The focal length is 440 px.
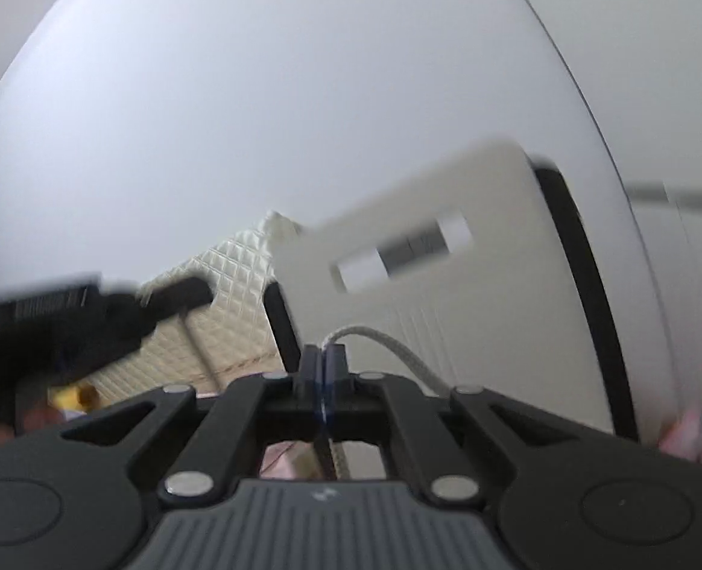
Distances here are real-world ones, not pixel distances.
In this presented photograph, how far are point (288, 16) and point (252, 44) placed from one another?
0.485 ft

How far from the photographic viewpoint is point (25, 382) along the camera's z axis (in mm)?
194

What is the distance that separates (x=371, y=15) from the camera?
109.7cm

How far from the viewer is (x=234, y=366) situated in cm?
127.1

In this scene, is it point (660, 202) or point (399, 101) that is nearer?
point (660, 202)

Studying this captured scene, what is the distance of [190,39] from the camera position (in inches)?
52.70

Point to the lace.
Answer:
(397, 348)

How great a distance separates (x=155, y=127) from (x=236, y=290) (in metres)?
0.716

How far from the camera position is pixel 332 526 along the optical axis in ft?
0.169

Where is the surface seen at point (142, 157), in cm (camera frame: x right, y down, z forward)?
(-75.8, -46.0, 147.9)

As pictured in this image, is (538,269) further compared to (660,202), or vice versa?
(660,202)

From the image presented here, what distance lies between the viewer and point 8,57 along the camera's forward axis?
1.825m

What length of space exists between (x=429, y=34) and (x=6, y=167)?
2303 mm

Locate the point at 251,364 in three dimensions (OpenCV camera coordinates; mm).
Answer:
(-278, 228, 1249)

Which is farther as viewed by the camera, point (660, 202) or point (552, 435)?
point (660, 202)

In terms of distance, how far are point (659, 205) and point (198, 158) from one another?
4.306ft

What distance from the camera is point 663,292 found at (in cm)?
89.6

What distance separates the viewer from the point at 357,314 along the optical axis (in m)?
0.463
